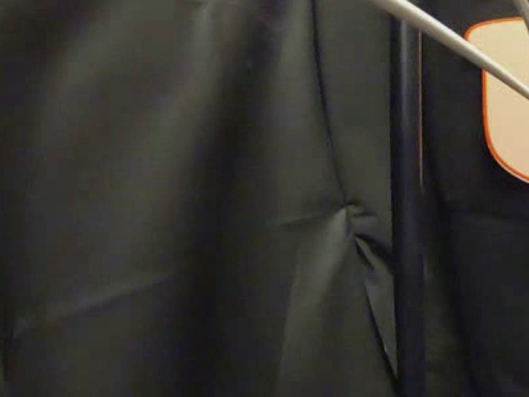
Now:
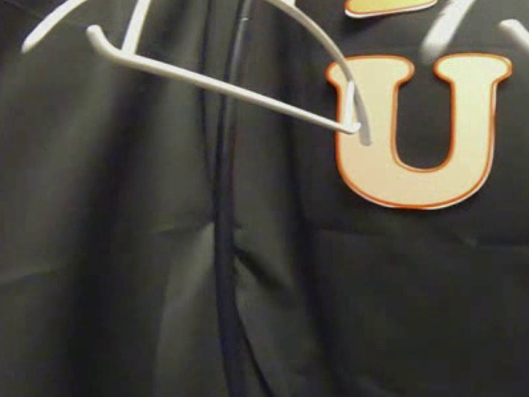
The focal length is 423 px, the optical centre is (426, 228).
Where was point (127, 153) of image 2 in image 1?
[239, 136]
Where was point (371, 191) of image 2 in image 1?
[528, 172]
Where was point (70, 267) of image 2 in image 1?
[174, 276]
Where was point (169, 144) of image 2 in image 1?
[286, 125]
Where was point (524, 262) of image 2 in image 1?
out of view
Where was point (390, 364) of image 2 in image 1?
out of view
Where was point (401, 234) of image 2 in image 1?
out of view
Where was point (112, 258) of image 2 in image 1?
[226, 260]
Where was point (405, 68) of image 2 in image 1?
out of view
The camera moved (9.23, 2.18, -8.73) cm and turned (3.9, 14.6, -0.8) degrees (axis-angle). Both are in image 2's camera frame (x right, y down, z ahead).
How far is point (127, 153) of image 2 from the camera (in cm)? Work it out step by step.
Same point in image 1: (239, 136)
Lens distortion: too large to triangulate
Depth ≈ 51.1 cm
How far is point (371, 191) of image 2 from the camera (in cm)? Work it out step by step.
Same point in image 1: (528, 172)
Lens distortion: too large to triangulate
Depth ≈ 76.7 cm
